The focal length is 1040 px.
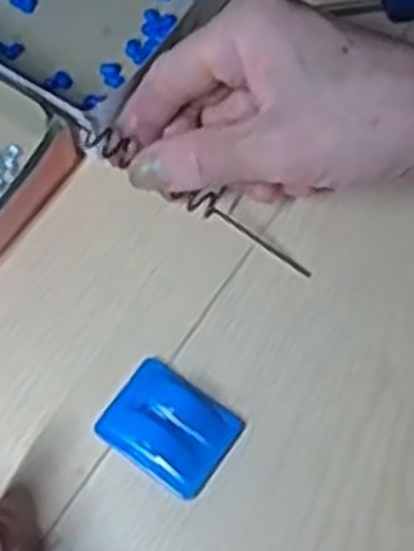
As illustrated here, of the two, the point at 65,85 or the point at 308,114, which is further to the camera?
the point at 65,85

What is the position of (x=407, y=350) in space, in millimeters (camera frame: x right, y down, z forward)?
(78, 29, 407)

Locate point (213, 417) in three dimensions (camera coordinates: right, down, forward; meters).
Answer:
(0.003, 0.051, 0.388)

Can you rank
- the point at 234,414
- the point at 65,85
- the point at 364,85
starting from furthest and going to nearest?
the point at 65,85 > the point at 234,414 > the point at 364,85

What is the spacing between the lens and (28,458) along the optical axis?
396mm

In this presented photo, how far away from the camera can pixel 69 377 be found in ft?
1.33

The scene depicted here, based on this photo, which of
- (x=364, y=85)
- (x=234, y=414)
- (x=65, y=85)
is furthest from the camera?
(x=65, y=85)

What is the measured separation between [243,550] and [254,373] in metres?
0.06

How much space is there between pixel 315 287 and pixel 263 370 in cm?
3.9

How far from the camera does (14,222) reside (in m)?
0.42

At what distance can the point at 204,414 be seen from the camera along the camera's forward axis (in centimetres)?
38.7

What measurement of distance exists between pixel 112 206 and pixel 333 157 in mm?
100

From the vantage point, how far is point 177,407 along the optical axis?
386mm

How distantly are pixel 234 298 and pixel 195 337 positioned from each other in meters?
0.02

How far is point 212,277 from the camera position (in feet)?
1.35

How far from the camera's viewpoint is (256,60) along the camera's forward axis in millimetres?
368

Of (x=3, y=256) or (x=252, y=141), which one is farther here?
(x=3, y=256)

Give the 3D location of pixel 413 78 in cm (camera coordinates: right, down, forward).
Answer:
(7.1, -6.7, 34.9)

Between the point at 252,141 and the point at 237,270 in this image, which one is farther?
the point at 237,270

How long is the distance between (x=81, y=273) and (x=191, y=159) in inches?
2.69

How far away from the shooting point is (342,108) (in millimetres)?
353

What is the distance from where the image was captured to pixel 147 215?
1.361ft

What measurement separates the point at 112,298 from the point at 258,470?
0.280 ft
